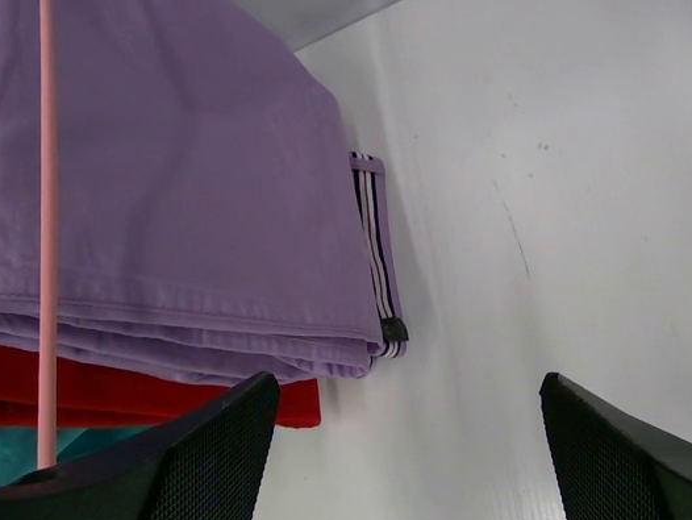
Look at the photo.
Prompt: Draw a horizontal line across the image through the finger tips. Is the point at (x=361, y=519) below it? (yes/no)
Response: Yes.

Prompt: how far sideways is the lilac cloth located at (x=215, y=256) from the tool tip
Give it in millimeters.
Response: Should be 96 millimeters left.

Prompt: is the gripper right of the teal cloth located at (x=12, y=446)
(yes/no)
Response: Yes.

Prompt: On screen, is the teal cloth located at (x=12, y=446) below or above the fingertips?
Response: The teal cloth located at (x=12, y=446) appears below the fingertips in the camera image.

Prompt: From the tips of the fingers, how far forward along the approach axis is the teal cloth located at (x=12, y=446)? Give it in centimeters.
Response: About 1.8 centimeters, forward only.

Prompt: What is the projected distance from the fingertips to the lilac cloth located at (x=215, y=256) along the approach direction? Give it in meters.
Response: Roughly 0.100 meters.

